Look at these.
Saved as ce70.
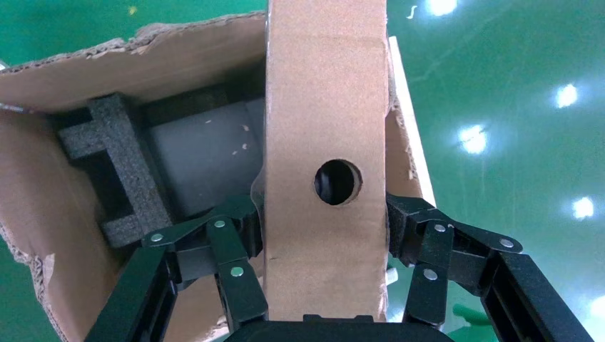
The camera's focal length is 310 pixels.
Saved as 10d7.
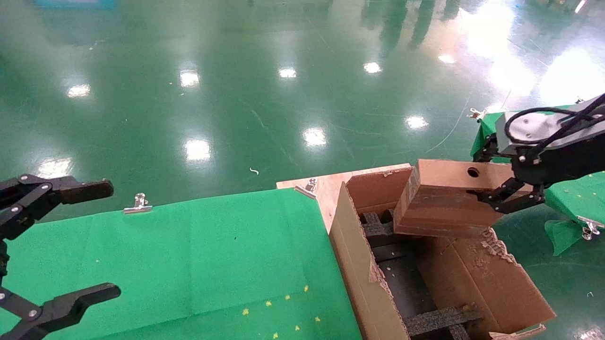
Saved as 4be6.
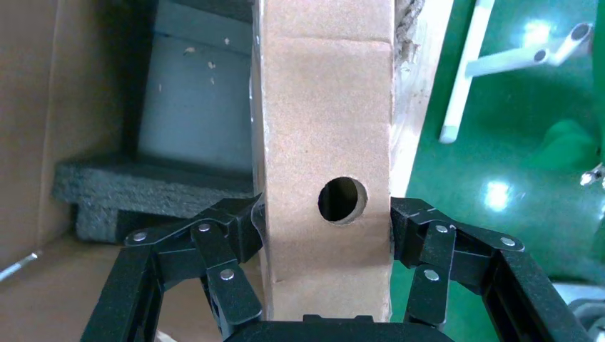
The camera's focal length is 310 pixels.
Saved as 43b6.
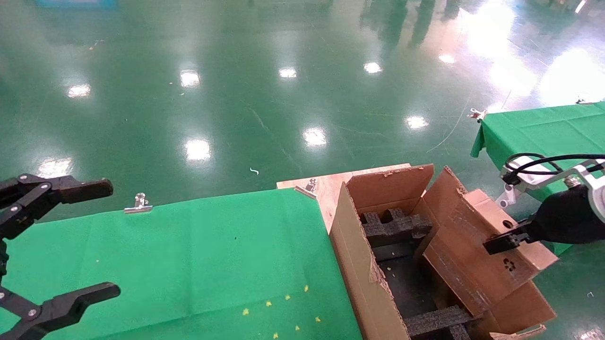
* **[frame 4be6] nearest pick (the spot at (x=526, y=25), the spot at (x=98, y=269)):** the spot at (x=98, y=269)
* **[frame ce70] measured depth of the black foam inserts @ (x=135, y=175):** 16.9 inches
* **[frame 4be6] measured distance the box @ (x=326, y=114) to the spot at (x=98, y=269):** 13.1 inches
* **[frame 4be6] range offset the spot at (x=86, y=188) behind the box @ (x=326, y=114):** 8.7 inches
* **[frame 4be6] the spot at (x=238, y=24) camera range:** 16.7 inches
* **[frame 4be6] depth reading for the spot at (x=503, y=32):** 19.8 inches
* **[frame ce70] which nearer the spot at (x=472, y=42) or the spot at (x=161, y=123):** the spot at (x=161, y=123)
